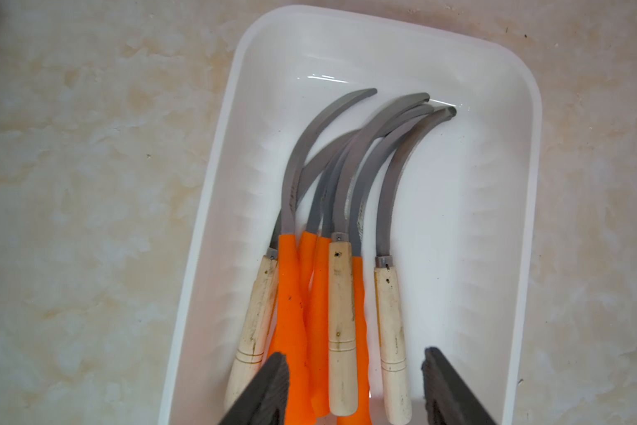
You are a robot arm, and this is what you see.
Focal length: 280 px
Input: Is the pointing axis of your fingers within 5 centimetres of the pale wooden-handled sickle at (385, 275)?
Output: no
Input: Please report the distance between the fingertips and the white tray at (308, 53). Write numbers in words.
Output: twenty-five centimetres
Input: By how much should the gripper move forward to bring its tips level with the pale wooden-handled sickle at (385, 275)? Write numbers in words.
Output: fourteen centimetres
